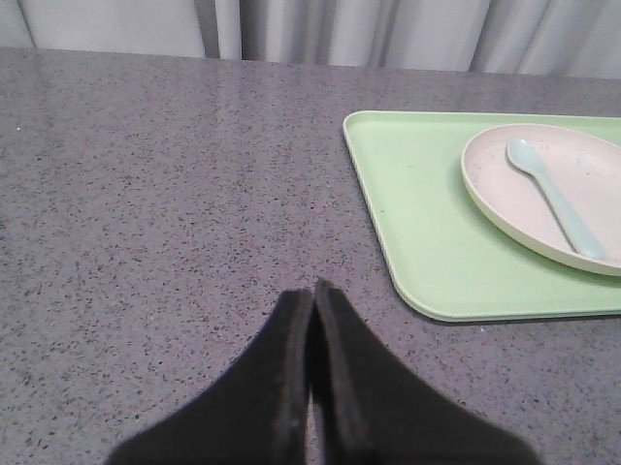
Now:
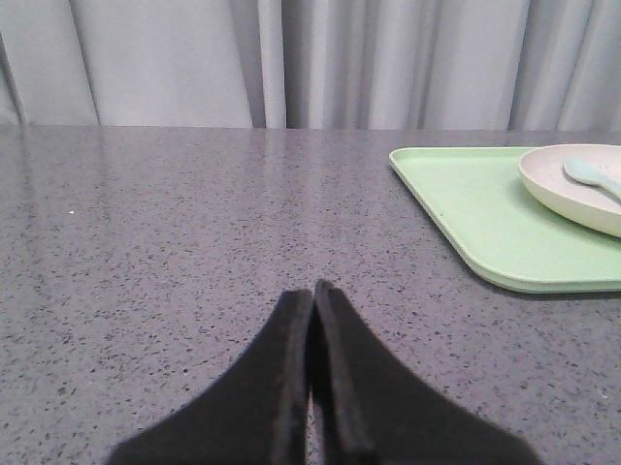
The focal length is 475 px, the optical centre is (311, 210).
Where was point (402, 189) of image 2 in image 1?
[351, 168]
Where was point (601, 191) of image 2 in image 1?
[533, 182]
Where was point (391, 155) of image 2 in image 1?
[345, 121]
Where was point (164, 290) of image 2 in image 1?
[115, 313]
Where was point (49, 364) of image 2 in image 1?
[15, 409]
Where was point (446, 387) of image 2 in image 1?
hidden
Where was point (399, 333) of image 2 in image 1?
hidden
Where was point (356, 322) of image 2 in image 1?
on the gripper
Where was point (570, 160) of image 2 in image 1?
[515, 140]
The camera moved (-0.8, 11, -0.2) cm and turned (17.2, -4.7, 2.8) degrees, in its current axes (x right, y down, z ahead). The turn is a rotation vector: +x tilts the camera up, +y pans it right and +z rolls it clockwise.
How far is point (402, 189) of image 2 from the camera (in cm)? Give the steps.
In image 1: (351, 168)
Lens distortion: small
With the camera's turn undone = (351, 168) rotated by (-17.2, 4.7, -2.8) degrees = (393, 310)
Shift in y = 310 − 189 = 121 px
Pixels from centre = 310 − 210 = 100 px
Depth = (focal length × move down − pixels from centre × move ahead) / shift = (475 × 11 − 100 × (-0.2)) / 121 = (5225 − (-20)) / 121 = 5245 / 121 = 43.3 cm
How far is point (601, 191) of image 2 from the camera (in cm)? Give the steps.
In image 1: (533, 182)
Lens distortion: small
With the camera's turn undone = (533, 182) rotated by (-17.2, 4.7, -2.8) degrees = (591, 316)
Shift in y = 316 − 191 = 125 px
Pixels from centre = 316 − 210 = 106 px
Depth = (focal length × move down − pixels from centre × move ahead) / shift = (475 × 11 − 106 × (-0.2)) / 125 = (5225 − (-21.2)) / 125 = 5246.2 / 125 = 42.0 cm
